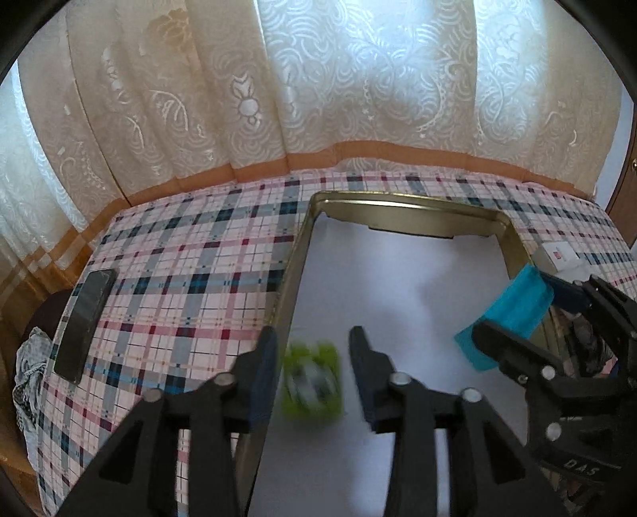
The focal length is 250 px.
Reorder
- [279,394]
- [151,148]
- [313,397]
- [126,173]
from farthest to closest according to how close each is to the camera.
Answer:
[126,173] > [151,148] > [279,394] > [313,397]

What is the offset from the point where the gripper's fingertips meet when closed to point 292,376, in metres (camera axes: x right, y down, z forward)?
(-0.010, 0.023, -0.004)

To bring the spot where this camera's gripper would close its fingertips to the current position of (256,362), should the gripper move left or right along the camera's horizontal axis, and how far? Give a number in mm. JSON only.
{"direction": "left", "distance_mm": 22}

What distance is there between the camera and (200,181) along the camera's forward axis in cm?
34.1

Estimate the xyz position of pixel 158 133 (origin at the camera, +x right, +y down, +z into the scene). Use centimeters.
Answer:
(-22.5, -20.4, 26.3)

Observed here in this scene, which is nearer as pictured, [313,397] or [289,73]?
[313,397]

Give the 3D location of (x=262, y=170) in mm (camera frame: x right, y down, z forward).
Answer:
(-71, -149, 328)

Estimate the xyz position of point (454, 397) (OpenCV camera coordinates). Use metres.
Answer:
(0.050, 0.044, 0.066)

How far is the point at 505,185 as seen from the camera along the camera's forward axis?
294 millimetres

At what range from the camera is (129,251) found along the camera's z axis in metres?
0.28

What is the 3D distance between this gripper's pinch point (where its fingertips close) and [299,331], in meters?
0.05

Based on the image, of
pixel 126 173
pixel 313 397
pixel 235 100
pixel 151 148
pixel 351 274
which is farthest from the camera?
pixel 126 173

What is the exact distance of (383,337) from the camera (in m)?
0.17

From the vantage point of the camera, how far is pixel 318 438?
0.13 m

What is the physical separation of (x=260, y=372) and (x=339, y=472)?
3.77 inches

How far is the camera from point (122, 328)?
0.652ft

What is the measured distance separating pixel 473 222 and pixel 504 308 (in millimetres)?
141

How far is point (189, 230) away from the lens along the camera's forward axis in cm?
28.4

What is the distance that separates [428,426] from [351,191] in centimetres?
20.3

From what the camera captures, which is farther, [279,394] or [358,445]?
[279,394]

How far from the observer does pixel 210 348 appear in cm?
18.2

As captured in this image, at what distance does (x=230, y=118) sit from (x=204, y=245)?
0.17 meters

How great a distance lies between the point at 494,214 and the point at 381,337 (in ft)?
0.54

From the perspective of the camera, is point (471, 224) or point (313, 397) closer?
point (313, 397)

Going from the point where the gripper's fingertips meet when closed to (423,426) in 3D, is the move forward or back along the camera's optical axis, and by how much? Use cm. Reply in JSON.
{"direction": "back", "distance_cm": 7.7}

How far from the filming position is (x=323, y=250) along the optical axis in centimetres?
21.6

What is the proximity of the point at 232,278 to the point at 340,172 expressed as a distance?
21.6 cm
